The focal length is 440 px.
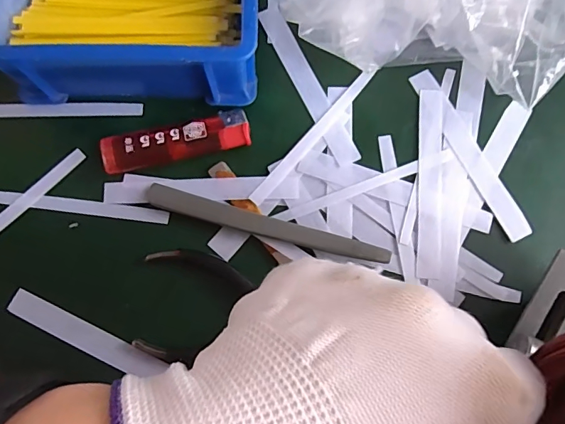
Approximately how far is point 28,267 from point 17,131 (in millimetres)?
125

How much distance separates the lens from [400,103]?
263mm

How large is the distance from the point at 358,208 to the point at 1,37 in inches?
8.35

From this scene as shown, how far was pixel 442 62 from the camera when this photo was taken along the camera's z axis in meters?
0.26

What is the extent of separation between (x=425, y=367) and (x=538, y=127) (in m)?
0.33

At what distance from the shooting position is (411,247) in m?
0.24

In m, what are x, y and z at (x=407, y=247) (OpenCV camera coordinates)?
(0.067, 0.019, 0.241)

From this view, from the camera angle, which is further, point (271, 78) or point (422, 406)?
point (271, 78)

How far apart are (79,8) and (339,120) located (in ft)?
0.52

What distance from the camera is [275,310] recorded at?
0.402 ft

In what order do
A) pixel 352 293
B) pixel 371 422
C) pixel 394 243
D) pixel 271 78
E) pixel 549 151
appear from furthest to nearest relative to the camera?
1. pixel 549 151
2. pixel 271 78
3. pixel 394 243
4. pixel 352 293
5. pixel 371 422

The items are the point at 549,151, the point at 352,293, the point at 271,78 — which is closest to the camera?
the point at 352,293

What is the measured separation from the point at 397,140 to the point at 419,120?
1.7cm

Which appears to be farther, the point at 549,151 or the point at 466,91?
the point at 549,151

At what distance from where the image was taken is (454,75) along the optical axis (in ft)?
0.87

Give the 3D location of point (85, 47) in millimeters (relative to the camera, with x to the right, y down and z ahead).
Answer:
(-110, -91, 247)

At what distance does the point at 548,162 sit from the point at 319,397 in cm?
34.4

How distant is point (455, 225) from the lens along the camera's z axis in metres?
0.24

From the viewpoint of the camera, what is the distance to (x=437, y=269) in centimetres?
23.7

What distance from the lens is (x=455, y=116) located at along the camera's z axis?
10.22 inches

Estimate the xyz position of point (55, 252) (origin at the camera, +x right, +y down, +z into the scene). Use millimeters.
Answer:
(-129, 23, 247)

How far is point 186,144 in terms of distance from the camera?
9.79 inches

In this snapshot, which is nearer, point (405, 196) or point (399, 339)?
point (399, 339)
